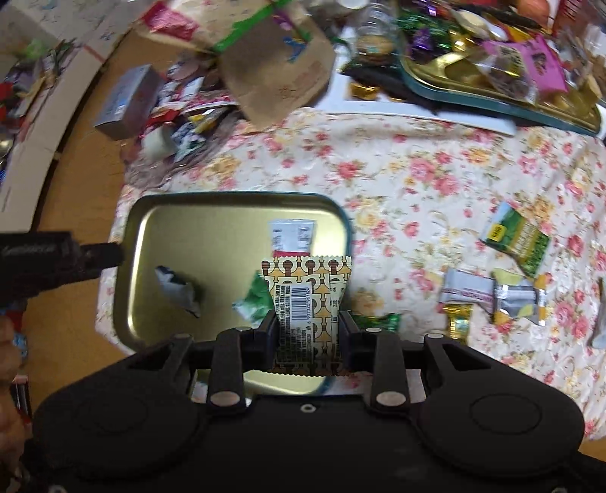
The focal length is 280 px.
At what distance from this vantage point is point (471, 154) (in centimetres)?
26.1

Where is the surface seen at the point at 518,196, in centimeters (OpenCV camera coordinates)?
(22.1, -5.7, 23.6)

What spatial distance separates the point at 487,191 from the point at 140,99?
0.503 meters

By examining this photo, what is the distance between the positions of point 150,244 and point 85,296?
0.844 metres

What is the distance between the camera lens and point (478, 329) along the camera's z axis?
0.224 meters

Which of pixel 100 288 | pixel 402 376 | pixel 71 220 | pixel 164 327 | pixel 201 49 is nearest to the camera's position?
pixel 402 376

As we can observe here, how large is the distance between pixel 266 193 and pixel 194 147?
0.144 meters

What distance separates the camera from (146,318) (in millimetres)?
326

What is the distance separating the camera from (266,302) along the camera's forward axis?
26.3cm

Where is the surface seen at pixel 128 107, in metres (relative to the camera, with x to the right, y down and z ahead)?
(-0.282, -0.220, 0.331)

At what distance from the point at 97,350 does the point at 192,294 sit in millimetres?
879

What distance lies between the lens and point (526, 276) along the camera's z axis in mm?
208

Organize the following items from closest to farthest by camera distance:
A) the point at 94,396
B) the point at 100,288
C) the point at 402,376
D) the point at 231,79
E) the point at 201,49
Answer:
the point at 94,396 → the point at 402,376 → the point at 201,49 → the point at 231,79 → the point at 100,288

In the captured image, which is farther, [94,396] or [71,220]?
[71,220]

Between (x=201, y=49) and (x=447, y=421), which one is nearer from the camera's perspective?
(x=447, y=421)

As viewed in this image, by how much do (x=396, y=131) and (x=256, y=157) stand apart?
15.9 cm

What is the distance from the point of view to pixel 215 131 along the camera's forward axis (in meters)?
0.327

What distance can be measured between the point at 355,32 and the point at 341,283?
1.152 ft

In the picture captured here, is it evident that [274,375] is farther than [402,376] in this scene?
Yes

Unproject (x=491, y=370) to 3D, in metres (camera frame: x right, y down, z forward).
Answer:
(0.049, 0.033, 0.060)

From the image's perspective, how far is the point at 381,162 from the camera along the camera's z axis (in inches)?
11.24

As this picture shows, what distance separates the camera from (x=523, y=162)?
23.9 cm

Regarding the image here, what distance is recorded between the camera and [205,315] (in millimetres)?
301
